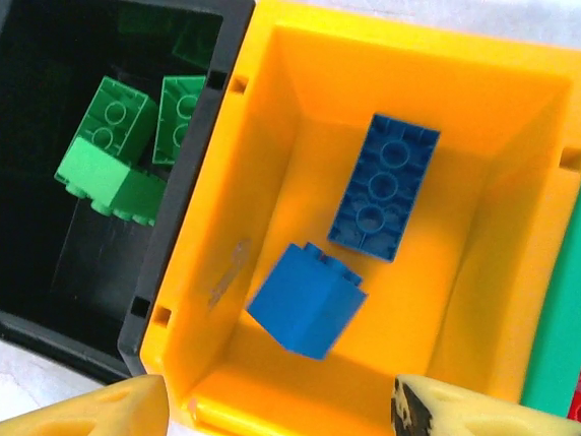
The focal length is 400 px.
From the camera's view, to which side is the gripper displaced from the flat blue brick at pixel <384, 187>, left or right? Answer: Left
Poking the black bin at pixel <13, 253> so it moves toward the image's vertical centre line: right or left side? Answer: Left
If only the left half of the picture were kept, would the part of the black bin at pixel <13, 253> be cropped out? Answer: No
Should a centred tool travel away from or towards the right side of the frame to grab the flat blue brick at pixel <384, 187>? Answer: Towards
